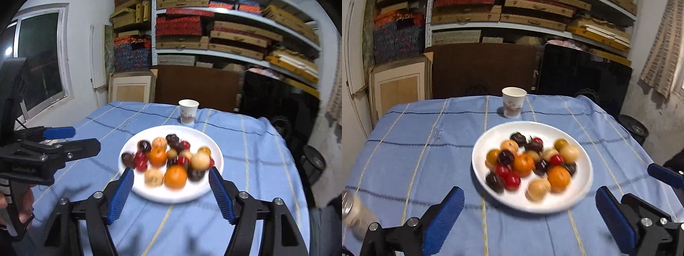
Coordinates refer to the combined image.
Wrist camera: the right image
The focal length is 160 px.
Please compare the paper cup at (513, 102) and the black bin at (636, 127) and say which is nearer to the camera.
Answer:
The paper cup.
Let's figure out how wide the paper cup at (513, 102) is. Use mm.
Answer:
61 millimeters.
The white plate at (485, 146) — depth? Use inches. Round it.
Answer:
14 inches.
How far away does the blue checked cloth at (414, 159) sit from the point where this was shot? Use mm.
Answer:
309 millimeters.
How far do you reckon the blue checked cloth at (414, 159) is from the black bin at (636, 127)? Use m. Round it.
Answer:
1.64 meters.
